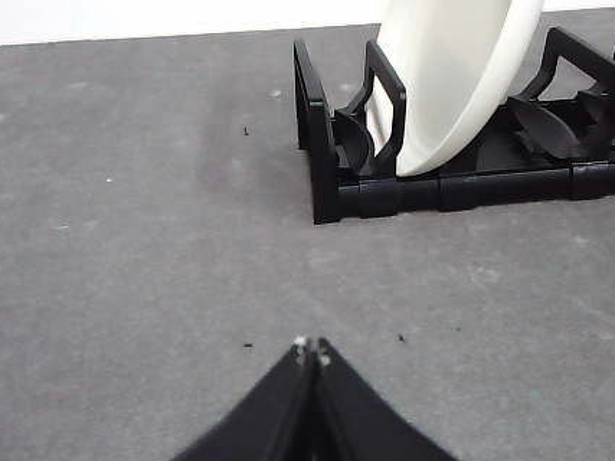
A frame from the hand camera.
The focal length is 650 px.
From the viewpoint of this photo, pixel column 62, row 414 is 27.5 centimetres away.
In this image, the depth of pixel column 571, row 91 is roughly 55.2 centimetres.
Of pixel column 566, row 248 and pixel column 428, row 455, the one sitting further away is pixel column 566, row 248.
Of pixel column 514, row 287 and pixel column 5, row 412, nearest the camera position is pixel column 5, row 412.
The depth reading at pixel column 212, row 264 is 36.1 centimetres.
